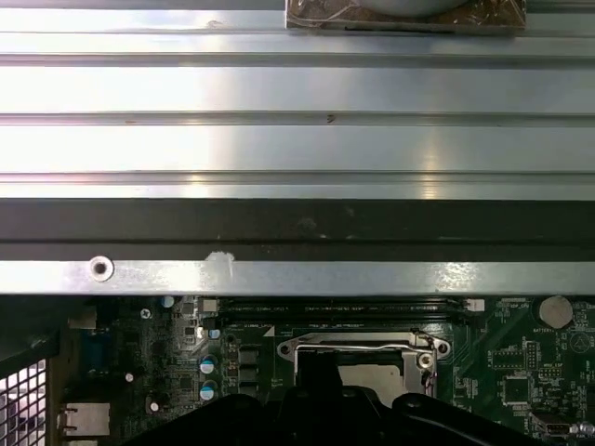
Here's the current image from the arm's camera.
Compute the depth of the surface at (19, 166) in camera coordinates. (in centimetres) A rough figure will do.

24 centimeters.

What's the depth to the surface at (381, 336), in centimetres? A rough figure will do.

22 centimeters.

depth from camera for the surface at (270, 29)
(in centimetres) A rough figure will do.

25 centimeters.

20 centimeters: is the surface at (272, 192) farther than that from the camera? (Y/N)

Y.

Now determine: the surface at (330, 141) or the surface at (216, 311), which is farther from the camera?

The surface at (330, 141).

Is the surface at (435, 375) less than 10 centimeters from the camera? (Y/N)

N.

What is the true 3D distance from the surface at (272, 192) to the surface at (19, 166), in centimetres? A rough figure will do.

17 centimeters.

